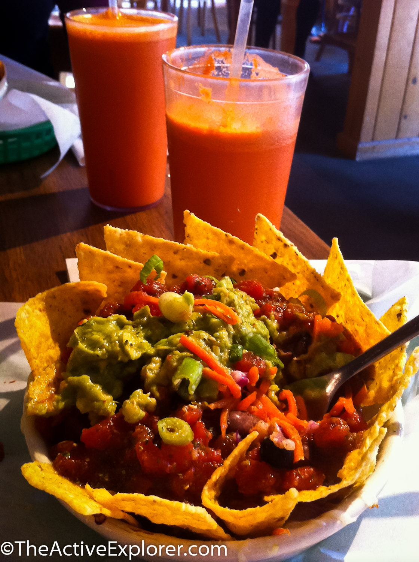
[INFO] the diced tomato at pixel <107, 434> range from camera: 34 centimeters
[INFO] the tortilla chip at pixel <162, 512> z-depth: 31 centimeters
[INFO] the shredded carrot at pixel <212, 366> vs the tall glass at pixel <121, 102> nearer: The shredded carrot
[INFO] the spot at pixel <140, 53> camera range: 51 centimeters
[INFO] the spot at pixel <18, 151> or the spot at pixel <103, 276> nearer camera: The spot at pixel <103, 276>
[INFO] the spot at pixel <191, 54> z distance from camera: 51 centimeters
